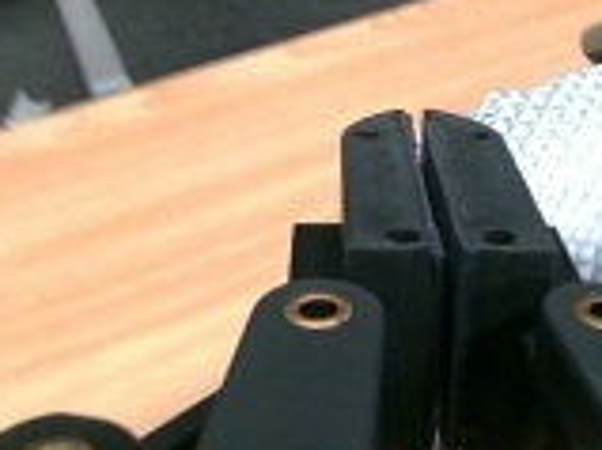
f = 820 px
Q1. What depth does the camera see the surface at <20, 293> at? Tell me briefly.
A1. Around 0.297 m.

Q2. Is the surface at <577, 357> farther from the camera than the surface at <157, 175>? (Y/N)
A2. N

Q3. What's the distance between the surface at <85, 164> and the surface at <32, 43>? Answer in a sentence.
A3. My estimate is 1.263 m.

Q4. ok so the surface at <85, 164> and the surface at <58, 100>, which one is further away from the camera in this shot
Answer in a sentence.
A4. My answer is the surface at <58, 100>.

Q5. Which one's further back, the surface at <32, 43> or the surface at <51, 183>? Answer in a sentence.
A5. The surface at <32, 43> is deeper.

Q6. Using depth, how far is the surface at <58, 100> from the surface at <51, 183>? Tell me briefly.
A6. Estimated: 1.110 m.

